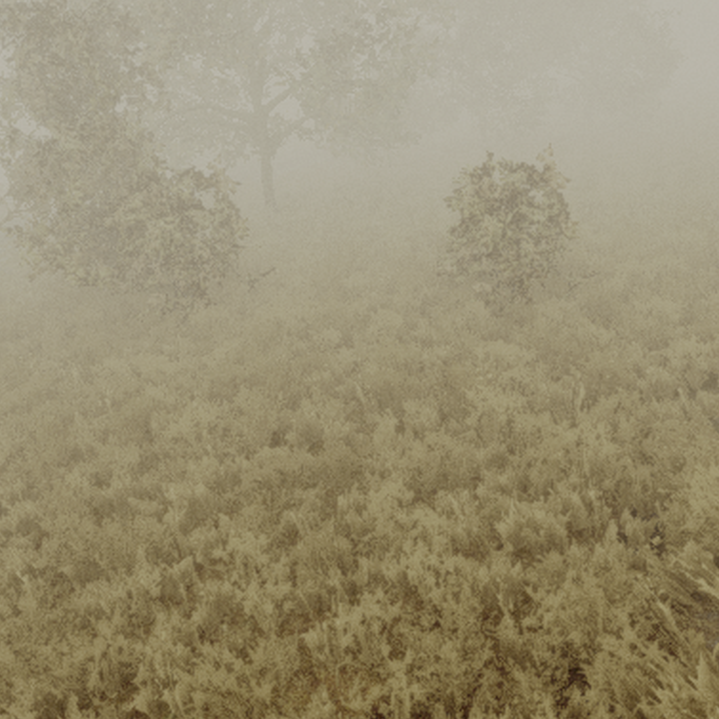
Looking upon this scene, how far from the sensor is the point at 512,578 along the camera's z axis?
15.7 feet

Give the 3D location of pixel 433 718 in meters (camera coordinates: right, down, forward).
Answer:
(0.47, 2.11, 3.92)

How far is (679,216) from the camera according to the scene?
12199 millimetres

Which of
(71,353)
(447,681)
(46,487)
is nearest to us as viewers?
(447,681)

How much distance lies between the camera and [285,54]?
69.4ft

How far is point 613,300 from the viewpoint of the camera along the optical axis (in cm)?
863

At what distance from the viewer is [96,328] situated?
11.1 metres

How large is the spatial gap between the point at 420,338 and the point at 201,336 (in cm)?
388

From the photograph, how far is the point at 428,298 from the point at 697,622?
7057 mm

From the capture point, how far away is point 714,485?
15.0 ft

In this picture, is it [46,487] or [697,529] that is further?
[46,487]

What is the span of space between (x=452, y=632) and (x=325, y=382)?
422cm

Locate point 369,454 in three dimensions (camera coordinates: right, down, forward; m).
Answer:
(0.13, 1.02, 7.01)

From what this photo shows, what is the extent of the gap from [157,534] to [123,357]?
493 centimetres

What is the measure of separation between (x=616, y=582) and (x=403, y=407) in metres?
3.36

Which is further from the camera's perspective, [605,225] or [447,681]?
[605,225]

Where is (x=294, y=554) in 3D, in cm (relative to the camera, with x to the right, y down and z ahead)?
(-49, 152, 517)

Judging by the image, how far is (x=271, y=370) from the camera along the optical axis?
8.40 m

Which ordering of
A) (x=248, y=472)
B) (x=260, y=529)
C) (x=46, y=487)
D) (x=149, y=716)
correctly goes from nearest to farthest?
(x=149, y=716) < (x=260, y=529) < (x=248, y=472) < (x=46, y=487)

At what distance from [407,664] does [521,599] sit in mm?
1048

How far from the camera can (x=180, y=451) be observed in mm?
7290

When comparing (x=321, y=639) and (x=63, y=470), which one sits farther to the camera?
(x=63, y=470)

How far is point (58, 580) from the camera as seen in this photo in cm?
583
